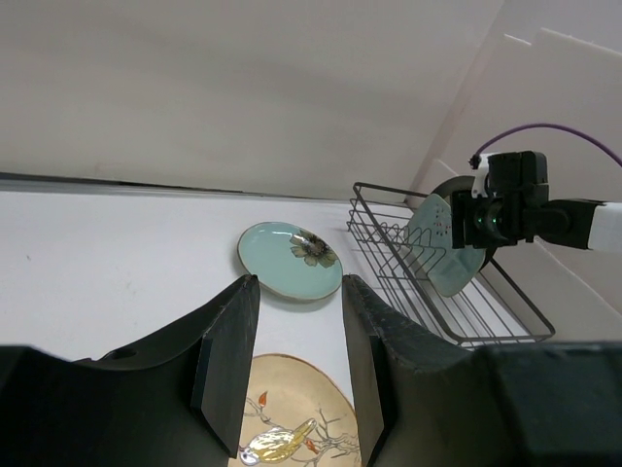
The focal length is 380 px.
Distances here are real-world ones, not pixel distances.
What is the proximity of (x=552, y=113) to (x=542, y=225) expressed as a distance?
46.2cm

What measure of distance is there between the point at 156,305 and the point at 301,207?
0.43 meters

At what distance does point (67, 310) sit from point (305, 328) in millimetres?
325

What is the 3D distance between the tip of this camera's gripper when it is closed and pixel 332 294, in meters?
0.54

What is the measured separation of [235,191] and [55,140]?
0.35 meters

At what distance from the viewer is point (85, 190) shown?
0.66 meters

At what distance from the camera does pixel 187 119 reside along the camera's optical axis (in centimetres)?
70.4

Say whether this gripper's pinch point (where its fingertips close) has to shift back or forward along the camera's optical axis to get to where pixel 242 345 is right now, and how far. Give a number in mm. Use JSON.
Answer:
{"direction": "back", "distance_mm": 34}

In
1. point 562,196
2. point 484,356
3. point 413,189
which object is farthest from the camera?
point 413,189

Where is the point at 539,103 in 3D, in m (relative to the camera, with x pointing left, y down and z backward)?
(-0.495, -0.296, -0.825)

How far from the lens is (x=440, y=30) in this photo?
0.83 metres

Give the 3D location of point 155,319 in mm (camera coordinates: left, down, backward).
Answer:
(212, 108, -509)

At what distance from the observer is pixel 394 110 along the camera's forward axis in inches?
35.95

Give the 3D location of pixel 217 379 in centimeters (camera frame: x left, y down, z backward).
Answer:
(2.2, 3.2, -8.7)

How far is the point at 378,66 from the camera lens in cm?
81.6

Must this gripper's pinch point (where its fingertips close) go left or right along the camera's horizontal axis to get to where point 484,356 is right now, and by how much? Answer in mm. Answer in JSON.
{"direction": "right", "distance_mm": 21}

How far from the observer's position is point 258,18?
647 millimetres

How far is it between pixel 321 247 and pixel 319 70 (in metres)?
0.35

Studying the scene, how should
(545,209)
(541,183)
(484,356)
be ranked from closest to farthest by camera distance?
1. (484,356)
2. (545,209)
3. (541,183)

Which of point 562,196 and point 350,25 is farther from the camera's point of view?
point 562,196

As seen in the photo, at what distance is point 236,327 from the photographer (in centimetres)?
10.7

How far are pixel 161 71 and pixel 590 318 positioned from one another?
3.045 feet

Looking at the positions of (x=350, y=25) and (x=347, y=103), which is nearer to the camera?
(x=350, y=25)

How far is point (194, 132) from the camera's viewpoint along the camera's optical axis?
2.386 ft

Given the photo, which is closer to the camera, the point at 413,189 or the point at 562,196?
the point at 562,196

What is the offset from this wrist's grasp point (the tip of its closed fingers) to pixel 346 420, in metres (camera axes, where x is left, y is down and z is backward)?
(-0.047, 0.215, -0.332)

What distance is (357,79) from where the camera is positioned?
31.96 inches
